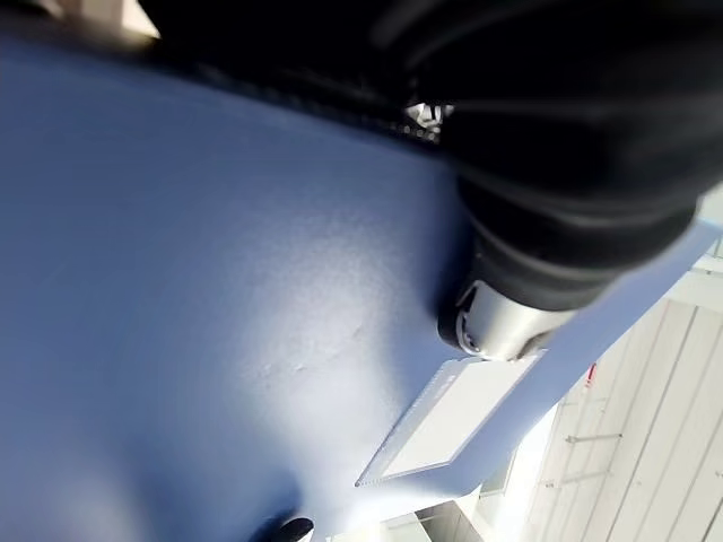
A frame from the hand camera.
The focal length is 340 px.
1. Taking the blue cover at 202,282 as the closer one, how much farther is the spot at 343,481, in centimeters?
Approximately 8.3 centimeters.
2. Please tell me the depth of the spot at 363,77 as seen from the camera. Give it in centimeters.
About 6.0 centimeters from the camera.
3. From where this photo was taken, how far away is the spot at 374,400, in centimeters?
11.6 centimeters, roughly.
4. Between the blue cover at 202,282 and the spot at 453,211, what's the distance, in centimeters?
It comes to 5.5 centimeters.
